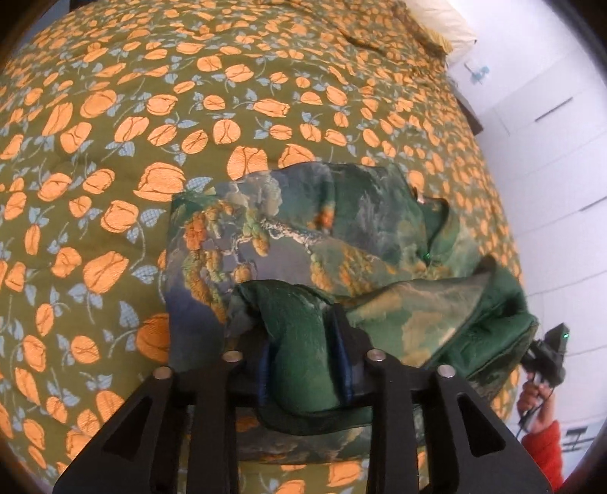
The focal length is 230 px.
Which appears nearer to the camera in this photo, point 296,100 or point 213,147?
point 213,147

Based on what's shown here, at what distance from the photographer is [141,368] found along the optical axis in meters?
0.141

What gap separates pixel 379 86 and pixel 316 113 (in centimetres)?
30.2

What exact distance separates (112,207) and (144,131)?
9.3 cm

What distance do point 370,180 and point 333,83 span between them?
23.3cm

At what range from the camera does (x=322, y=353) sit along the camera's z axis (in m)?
0.087

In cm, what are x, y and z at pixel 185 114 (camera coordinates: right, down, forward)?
(-13.2, -15.8, 21.0)

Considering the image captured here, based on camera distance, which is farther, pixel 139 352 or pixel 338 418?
pixel 139 352

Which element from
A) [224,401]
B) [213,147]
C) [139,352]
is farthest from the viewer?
[213,147]

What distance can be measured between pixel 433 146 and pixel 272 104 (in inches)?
15.69

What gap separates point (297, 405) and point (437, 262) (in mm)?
325

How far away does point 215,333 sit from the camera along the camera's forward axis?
0.450 feet

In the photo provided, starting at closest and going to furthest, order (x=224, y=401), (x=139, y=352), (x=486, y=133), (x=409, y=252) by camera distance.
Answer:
(x=224, y=401) → (x=139, y=352) → (x=409, y=252) → (x=486, y=133)

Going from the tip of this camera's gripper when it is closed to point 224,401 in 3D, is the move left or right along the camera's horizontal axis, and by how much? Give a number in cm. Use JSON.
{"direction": "left", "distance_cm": 2.2}

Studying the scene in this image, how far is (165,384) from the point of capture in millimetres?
57

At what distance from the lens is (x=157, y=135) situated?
19.1 cm

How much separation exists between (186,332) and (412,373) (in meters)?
0.134

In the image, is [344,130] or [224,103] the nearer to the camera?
[224,103]

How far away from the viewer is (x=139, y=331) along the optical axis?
14.9 cm

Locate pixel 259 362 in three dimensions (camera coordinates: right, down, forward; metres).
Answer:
(-0.015, 0.039, 0.077)

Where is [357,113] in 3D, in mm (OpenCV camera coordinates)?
(98, -244, 350)

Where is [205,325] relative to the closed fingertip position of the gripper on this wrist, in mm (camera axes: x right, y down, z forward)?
(-62, 12, 7)

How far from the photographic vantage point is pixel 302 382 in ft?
0.258

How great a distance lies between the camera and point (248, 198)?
19.3 cm

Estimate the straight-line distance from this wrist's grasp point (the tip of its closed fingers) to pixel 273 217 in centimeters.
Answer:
9.5

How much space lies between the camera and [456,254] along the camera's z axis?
348mm

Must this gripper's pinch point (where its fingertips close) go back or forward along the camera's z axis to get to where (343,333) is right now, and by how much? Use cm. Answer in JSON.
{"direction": "back", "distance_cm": 4.3}
